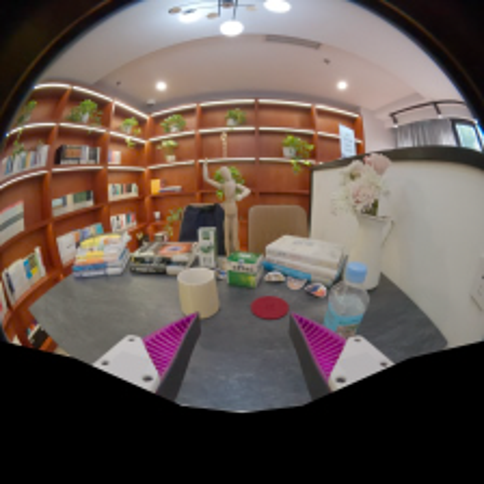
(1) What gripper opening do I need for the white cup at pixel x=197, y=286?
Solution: 8.3 cm
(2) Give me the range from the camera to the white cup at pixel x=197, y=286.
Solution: 35.5 cm
